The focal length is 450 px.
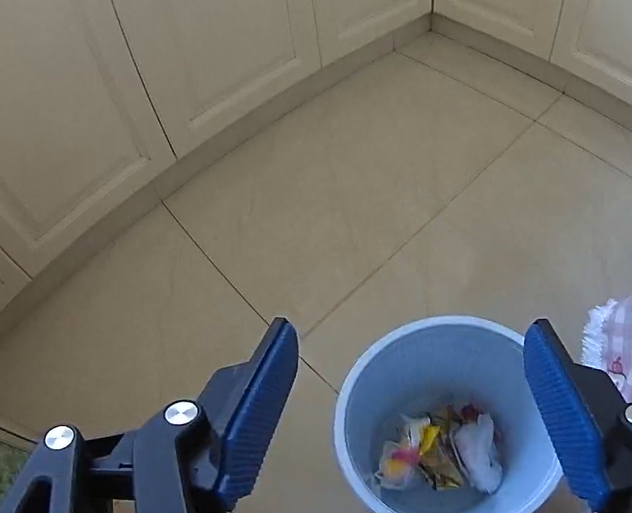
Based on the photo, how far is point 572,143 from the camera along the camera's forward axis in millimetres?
902

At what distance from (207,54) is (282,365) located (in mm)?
842

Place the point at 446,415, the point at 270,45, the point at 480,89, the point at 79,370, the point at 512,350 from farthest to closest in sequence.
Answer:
the point at 480,89 → the point at 270,45 → the point at 79,370 → the point at 446,415 → the point at 512,350

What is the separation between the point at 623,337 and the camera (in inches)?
11.35

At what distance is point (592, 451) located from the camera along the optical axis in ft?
0.214

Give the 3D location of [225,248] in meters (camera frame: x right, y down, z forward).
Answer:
(-0.181, -0.014, 0.882)

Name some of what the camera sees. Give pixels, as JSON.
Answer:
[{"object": "round light-blue plastic bin", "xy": [363, 438]}]

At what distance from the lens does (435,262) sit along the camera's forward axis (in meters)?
0.794

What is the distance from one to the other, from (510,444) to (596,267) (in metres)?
0.412

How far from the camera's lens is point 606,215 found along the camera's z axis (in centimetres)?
78.2

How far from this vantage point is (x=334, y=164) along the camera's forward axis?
0.964m

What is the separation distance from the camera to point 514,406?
50.8cm

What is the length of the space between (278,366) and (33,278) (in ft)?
3.052

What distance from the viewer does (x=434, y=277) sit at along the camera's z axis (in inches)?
30.64

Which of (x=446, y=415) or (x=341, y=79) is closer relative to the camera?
(x=446, y=415)

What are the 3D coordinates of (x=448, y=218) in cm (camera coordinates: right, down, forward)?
(25.7, -7.4, 84.4)

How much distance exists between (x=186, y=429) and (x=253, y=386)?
0.067 feet

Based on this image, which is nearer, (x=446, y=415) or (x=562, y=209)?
(x=446, y=415)
